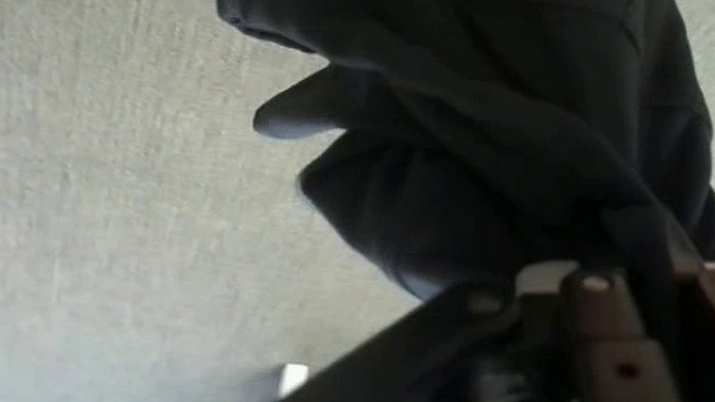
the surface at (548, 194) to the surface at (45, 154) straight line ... 1.79 m
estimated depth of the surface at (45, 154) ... 1.80 m
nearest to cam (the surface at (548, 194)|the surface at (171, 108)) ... the surface at (548, 194)
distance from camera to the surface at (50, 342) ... 2.45 m
